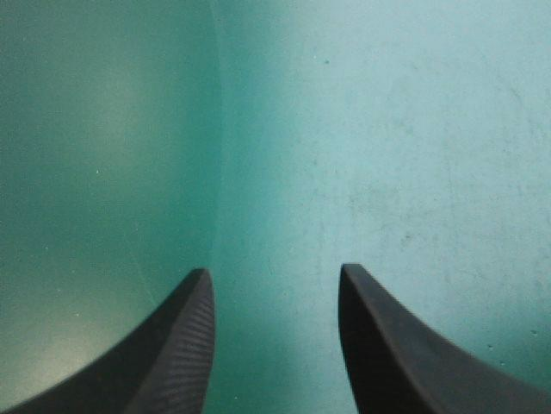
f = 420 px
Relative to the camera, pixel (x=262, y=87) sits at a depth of 32.3 centimetres.
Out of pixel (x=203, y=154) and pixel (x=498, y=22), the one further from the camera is pixel (x=498, y=22).
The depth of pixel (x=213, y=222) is 28.6 centimetres.
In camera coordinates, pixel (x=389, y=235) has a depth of 28.7 centimetres.
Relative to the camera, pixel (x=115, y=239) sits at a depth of 28.0 centimetres.
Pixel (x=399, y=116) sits 31.9 centimetres from the camera.
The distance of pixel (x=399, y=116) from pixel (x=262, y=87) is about 10.6 centimetres.
